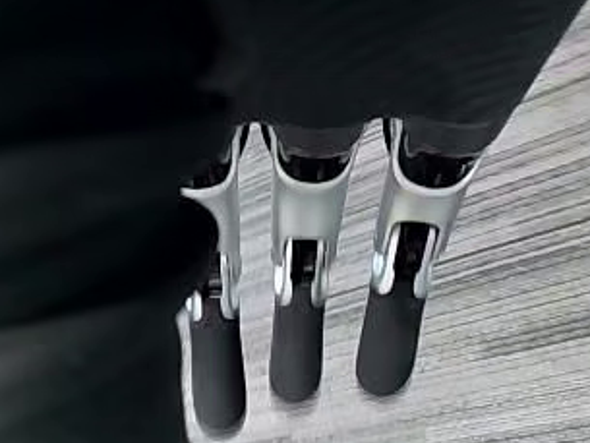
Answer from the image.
Depth reading at the surface at x=296, y=136?

Approximately 4.6 in

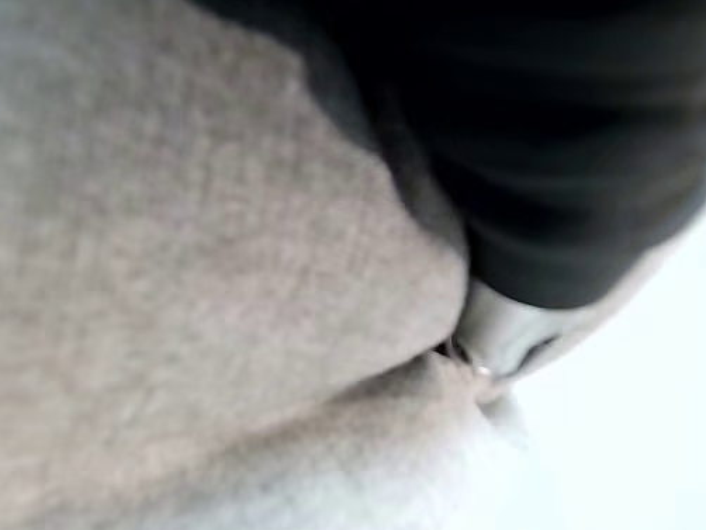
Depth reading at the surface at x=352, y=200?

Approximately 2.5 in

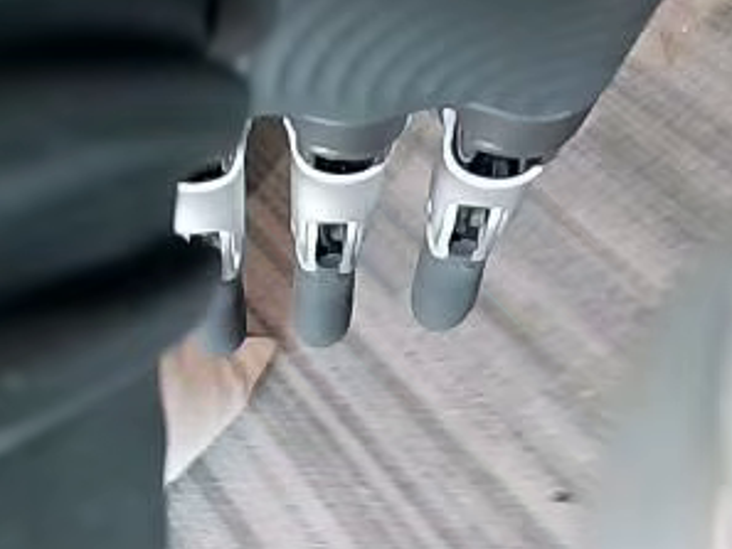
Depth reading at the surface at x=718, y=291?

Approximately 2.8 in

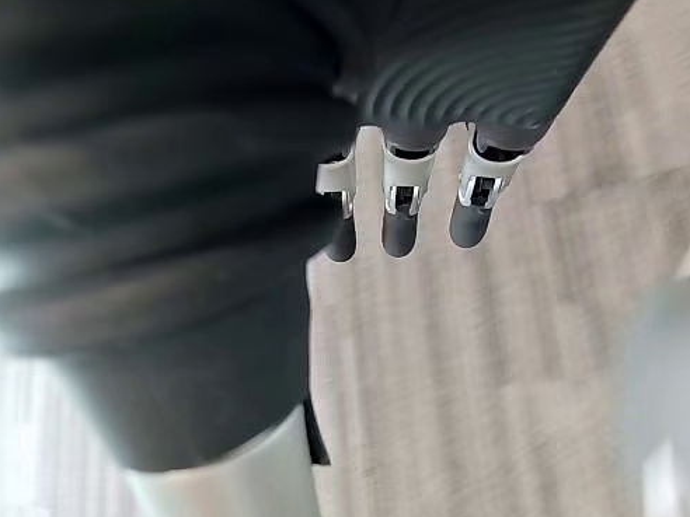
Depth reading at the surface at x=575, y=146?

Approximately 20.8 in

